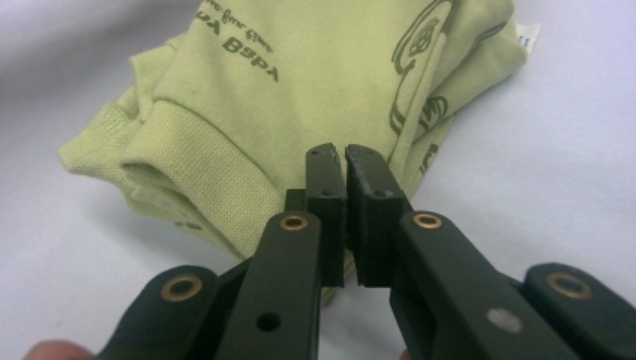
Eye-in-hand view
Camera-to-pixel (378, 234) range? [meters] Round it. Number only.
0.08
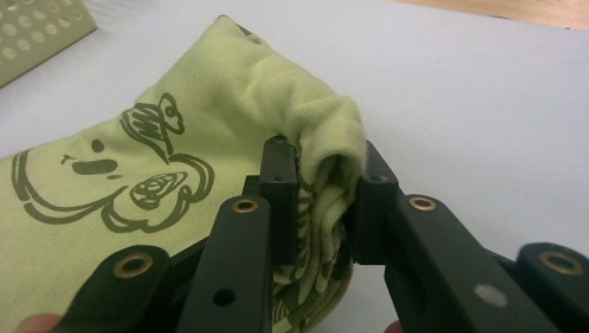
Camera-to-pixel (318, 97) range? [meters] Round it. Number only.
0.10
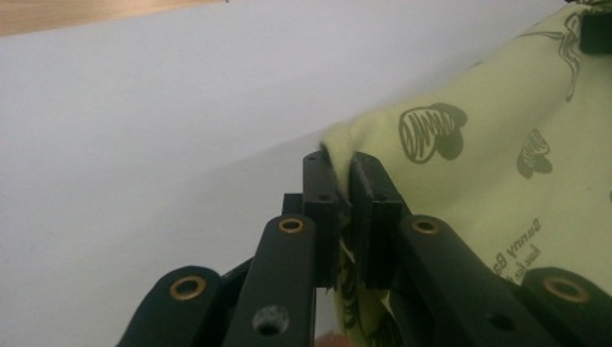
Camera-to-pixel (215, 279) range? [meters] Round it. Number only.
0.06
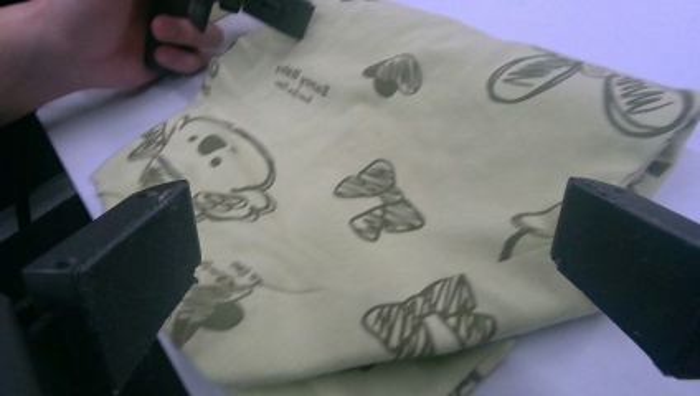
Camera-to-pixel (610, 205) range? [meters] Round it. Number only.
0.07
